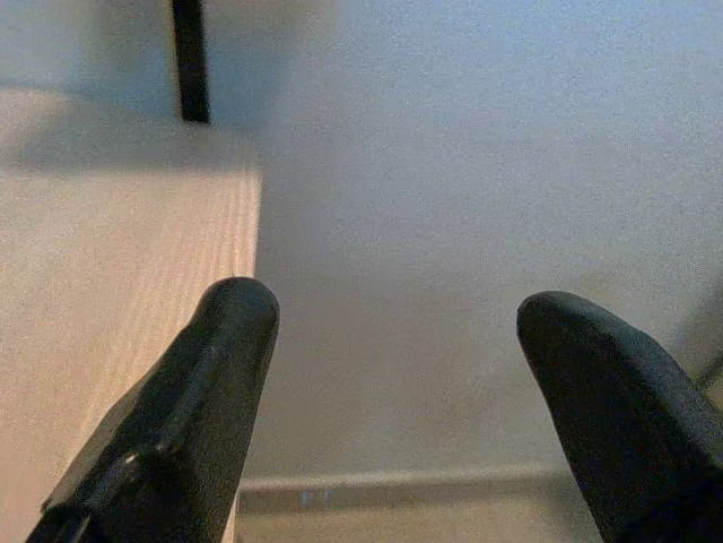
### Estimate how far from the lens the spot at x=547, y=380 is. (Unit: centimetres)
Approximately 9.3 cm.

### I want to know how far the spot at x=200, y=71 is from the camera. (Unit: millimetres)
289 mm, roughly.

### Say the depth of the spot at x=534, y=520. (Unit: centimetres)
That's 84.9 cm.

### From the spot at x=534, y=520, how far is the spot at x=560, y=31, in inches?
Roughly 32.5 in in a straight line.

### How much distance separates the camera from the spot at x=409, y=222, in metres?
Around 0.457 m.

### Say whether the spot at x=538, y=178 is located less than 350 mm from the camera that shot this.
No.

